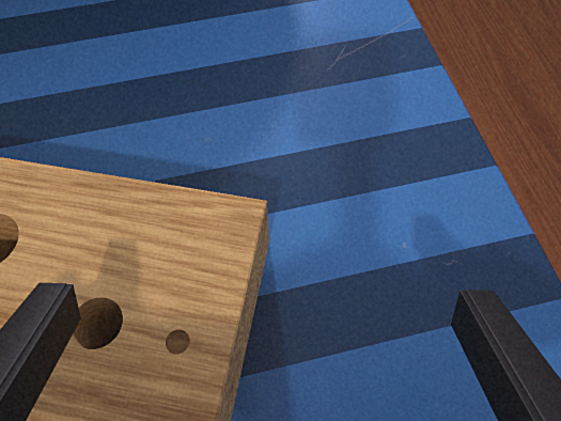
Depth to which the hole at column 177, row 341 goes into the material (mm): 3 mm
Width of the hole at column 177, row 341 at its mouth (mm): 7 mm
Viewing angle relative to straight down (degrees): 28°
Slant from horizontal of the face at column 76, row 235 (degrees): 0°
